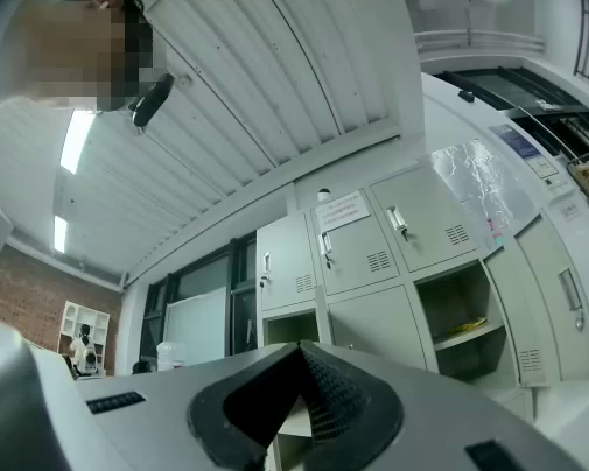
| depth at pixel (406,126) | 1.2m |
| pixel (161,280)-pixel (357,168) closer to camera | Pixel (357,168) |
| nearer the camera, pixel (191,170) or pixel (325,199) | Pixel (325,199) |
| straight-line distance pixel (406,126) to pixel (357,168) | 0.6m |
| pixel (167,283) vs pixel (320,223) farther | Pixel (167,283) |
